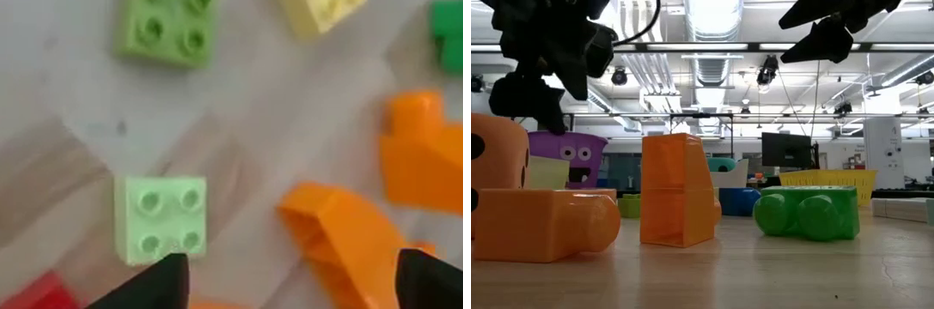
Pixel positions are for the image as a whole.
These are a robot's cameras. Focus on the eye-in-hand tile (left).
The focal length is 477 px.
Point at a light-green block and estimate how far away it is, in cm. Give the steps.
Location: (161, 218)
Edges: (114, 221), (205, 221)
Size in pixels = 205 - 114 = 91 px
True size: about 3.5 cm
Depth = focal length * true size / size in pixels = 477 * 3.5 / 91 = 18.3 cm
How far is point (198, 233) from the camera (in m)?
0.185
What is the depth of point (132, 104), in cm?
18.9
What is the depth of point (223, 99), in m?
0.207
